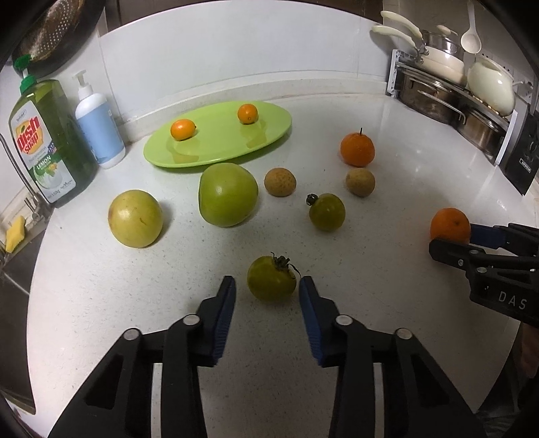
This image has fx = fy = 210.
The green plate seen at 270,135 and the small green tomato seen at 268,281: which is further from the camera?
The green plate.
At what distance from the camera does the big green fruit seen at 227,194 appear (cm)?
Approx. 14.1 cm.
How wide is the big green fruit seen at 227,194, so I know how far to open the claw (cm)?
Approx. 4.5 cm.
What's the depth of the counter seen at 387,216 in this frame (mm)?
Approx. 169 mm.
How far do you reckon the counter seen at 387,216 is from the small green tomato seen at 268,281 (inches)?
Approx. 5.2 in.
